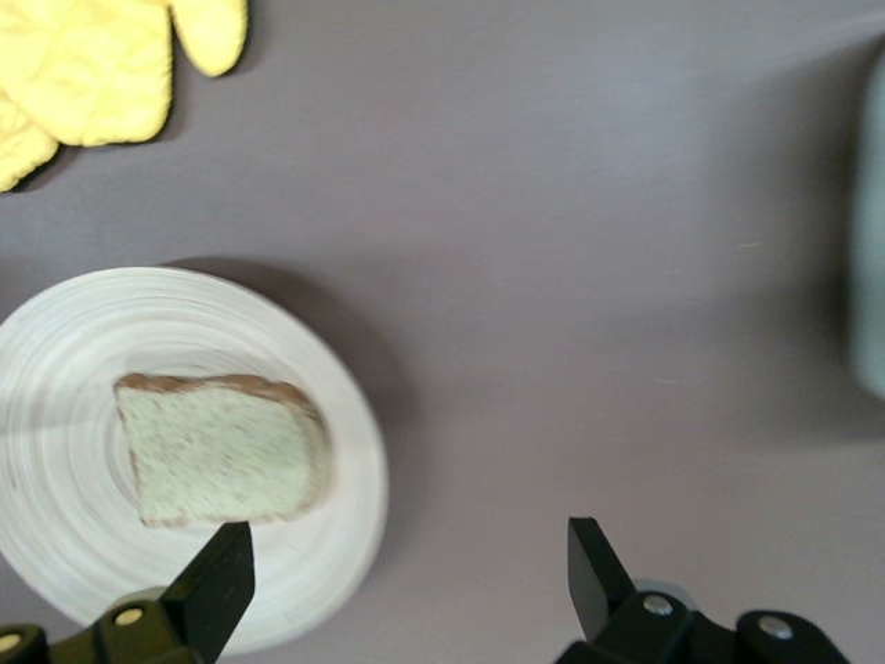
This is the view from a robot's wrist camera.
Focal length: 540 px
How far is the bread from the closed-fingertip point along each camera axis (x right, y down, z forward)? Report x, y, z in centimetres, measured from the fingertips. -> (-14.4, 2.2, 21.6)
